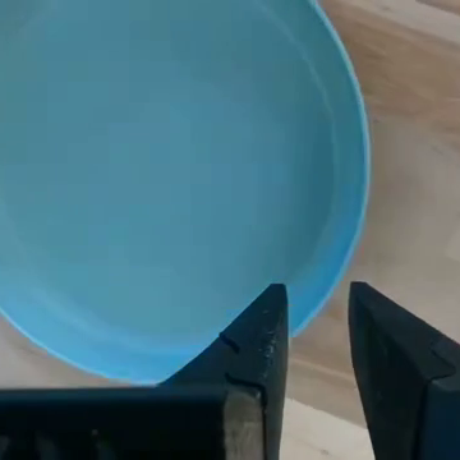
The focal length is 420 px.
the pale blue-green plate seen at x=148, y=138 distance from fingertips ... 12 centimeters.
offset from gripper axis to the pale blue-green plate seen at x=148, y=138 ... Left by 7 centimeters, up by 3 centimeters.
